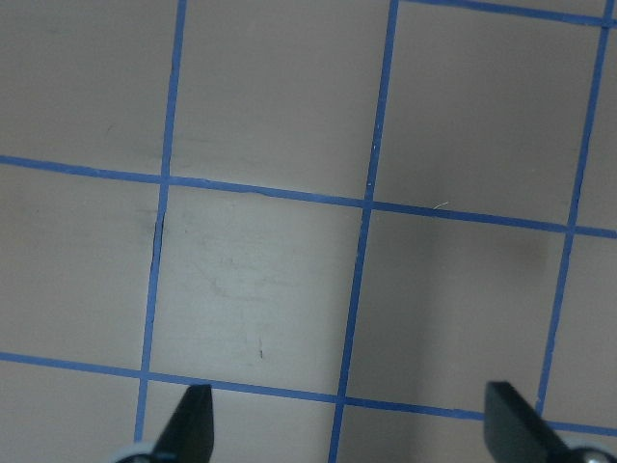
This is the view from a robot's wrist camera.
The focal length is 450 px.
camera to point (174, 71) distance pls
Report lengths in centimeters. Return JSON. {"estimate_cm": 51.7}
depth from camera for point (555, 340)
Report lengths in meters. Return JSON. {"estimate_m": 0.538}
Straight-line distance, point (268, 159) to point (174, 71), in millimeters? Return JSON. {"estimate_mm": 147}
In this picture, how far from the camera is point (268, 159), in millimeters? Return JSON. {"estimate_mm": 524}
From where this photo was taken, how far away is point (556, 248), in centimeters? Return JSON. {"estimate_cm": 53.0}
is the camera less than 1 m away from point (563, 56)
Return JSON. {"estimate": true}
